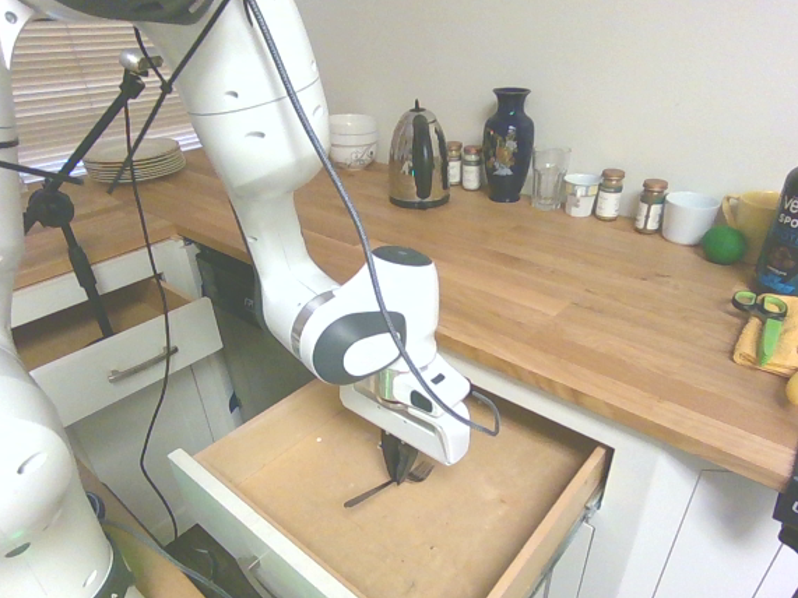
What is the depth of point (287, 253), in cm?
60.1
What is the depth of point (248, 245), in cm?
57.9
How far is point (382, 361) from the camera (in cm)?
57.9
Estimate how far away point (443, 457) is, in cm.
66.4
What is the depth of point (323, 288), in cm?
59.4
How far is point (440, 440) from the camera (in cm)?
65.7
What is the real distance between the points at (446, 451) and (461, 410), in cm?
5.3
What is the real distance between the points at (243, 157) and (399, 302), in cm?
22.5
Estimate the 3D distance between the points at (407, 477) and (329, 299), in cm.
32.1
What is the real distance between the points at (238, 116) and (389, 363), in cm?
28.6
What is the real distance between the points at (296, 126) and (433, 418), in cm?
35.7
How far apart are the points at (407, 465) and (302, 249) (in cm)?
32.8
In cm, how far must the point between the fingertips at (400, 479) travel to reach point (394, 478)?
1.4
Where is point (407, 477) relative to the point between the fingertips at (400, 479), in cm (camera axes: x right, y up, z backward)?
1.0, 0.6, 0.8
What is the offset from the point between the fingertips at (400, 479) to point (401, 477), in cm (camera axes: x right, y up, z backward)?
0.3, 1.1, 2.5
